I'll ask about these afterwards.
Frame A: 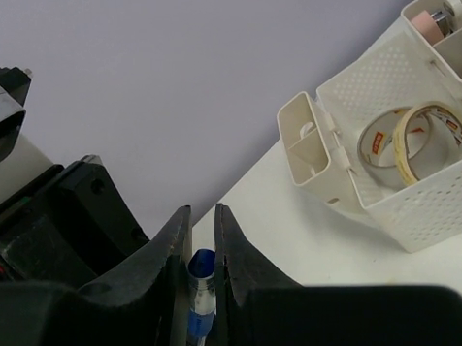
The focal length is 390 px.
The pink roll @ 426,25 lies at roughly 35.3 centimetres from the camera.
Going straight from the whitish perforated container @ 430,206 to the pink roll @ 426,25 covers 16.6 centimetres.
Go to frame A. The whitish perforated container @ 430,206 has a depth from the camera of 34.2 centimetres.
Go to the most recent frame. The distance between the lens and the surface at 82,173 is 18.3 centimetres.
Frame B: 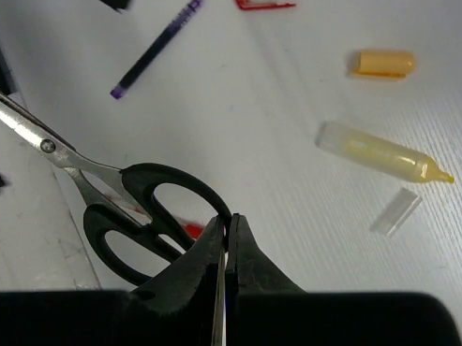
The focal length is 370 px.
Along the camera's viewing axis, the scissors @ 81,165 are 14.4 centimetres out.
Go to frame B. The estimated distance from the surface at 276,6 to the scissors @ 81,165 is 22.4 centimetres.
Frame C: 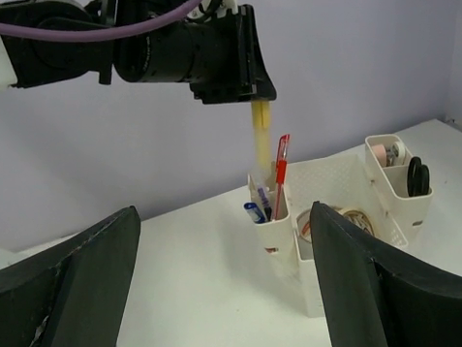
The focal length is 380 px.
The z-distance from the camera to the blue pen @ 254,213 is 42.9 centimetres.
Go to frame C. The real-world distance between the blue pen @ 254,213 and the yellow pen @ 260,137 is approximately 9.8 centimetres.
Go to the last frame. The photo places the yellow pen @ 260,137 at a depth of 47.1 centimetres.
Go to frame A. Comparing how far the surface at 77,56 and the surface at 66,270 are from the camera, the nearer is the surface at 66,270.
